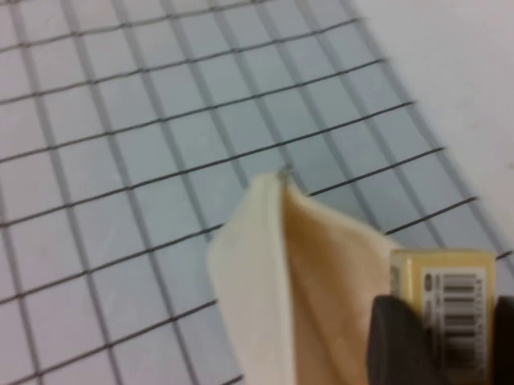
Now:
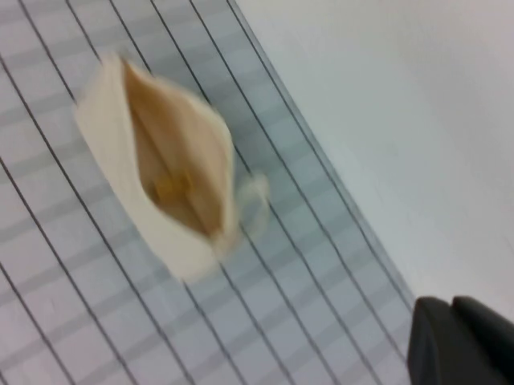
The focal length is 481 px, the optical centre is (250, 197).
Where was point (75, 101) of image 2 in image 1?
[211, 245]
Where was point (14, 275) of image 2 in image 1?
out of view
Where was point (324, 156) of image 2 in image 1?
out of view
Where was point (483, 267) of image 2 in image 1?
out of view
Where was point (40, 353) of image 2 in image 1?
out of view
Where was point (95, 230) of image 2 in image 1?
out of view
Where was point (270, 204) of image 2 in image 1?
out of view
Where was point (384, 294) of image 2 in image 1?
out of view
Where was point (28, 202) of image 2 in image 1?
out of view
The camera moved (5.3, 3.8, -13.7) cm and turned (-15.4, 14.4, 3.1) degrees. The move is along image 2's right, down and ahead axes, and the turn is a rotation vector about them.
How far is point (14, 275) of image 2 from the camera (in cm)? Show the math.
In image 1: out of view, so can't triangulate
Depth ≈ 39.3 cm
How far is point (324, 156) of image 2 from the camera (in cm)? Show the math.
In image 1: out of view, so can't triangulate
Depth ≈ 54.4 cm
